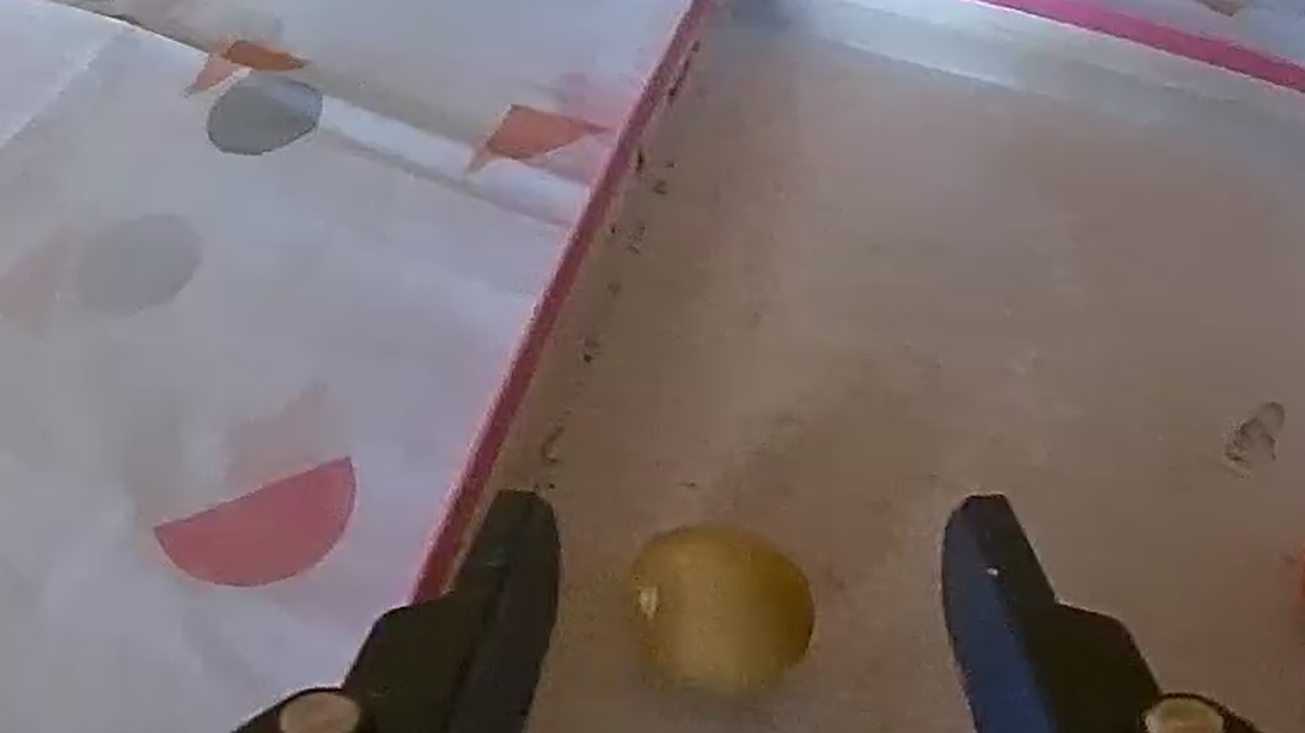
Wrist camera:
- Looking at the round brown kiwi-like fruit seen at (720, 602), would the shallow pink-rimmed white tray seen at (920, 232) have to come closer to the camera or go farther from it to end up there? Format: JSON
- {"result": "closer"}
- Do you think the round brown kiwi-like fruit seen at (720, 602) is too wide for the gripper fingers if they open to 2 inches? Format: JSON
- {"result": false}
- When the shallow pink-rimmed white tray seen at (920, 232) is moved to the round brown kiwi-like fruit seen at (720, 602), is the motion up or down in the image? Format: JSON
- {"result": "down"}
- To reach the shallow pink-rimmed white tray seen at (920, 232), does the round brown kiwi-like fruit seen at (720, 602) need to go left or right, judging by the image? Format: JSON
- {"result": "right"}
